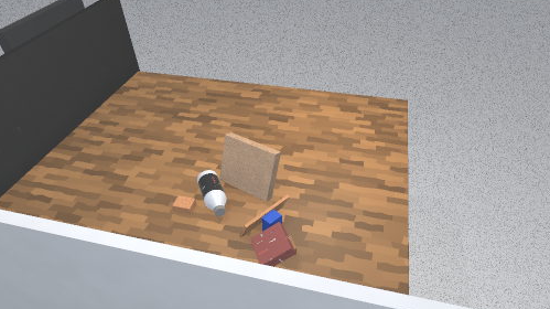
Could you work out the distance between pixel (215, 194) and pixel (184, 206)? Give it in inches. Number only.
3.7
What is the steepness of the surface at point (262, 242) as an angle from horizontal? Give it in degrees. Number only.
25
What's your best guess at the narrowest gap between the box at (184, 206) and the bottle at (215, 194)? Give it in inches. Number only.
0.8
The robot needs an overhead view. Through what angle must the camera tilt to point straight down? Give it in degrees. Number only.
51
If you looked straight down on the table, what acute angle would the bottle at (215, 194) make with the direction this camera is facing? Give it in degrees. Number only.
20
